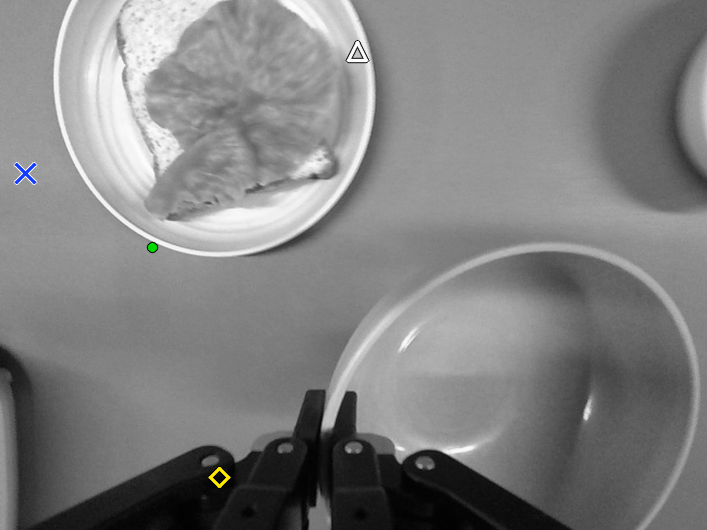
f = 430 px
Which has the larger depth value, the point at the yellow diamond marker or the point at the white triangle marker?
The point at the white triangle marker

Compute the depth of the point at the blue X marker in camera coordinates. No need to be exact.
Roughly 300 millimetres

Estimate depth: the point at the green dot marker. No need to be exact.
Roughly 305 millimetres

